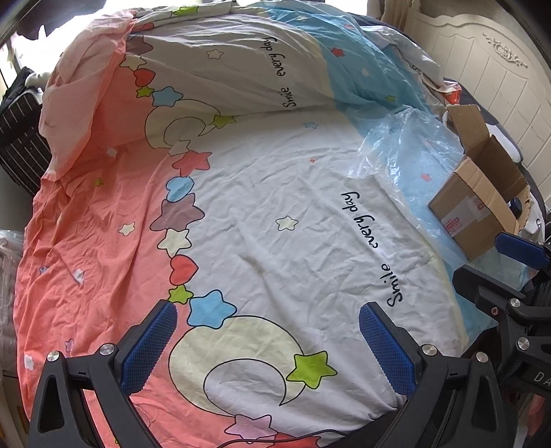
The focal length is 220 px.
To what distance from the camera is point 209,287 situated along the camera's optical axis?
0.965ft

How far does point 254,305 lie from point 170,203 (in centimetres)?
23.1

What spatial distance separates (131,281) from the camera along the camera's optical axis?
285 mm

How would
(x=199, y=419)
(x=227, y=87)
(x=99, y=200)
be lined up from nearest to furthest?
1. (x=199, y=419)
2. (x=99, y=200)
3. (x=227, y=87)

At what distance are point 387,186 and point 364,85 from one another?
34.5 cm

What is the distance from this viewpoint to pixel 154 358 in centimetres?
7.4

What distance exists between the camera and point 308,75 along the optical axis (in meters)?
0.44

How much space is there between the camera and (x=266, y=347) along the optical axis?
0.841 feet

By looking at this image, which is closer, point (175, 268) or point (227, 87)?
point (175, 268)

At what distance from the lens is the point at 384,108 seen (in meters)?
0.54

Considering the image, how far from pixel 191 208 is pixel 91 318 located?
0.844 ft

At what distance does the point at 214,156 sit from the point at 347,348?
1.354ft

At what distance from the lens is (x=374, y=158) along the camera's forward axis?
1.337ft

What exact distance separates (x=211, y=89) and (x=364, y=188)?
0.38 metres

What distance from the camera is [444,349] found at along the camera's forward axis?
241mm

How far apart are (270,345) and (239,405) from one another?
9.5 centimetres

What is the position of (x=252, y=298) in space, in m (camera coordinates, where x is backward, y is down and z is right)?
(-0.288, 0.101, -0.031)

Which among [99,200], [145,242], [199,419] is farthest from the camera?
[99,200]

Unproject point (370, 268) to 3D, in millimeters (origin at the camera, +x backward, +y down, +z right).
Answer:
(-314, 65, 146)

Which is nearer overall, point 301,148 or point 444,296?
point 444,296

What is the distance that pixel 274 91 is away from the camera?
1.484ft

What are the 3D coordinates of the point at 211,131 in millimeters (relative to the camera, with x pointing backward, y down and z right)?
(-470, -216, -146)
